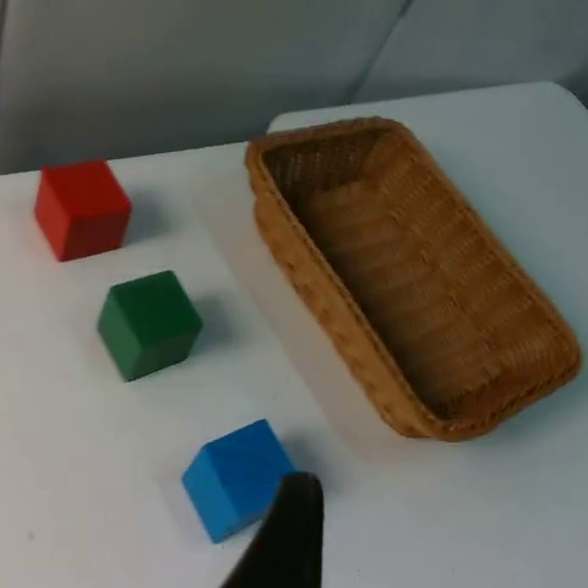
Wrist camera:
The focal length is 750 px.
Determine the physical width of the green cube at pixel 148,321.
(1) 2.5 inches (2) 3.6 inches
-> (1)
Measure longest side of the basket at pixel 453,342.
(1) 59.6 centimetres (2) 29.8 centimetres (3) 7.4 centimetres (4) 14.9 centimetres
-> (2)
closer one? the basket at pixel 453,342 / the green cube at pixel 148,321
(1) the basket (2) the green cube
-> (2)
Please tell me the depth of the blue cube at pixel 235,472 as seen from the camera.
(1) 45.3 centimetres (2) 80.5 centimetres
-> (1)
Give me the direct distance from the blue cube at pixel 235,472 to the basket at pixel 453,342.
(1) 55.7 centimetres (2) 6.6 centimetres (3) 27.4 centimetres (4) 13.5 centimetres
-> (3)
